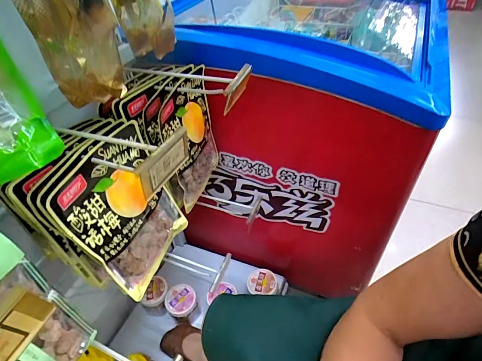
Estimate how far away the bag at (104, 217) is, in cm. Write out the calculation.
Opposite edges: (69, 159), (165, 253)
Actual size ≈ 20.0 cm
Apparent size = √((165 − 69)² + (253 − 159)²) = 134 px
Focal length ≈ 310 px
Distance = focal length × actual size ÷ apparent size = 310 × 20.0 ÷ 134 = 46.3 cm
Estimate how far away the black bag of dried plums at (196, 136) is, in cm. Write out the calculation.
Opposite edges: (177, 82), (198, 198)
Actual size ≈ 22.0 cm
Apparent size = √((198 − 177)² + (198 − 82)²) = 118 px
Distance = focal length × actual size ÷ apparent size = 310 × 22.0 ÷ 118 = 57.8 cm
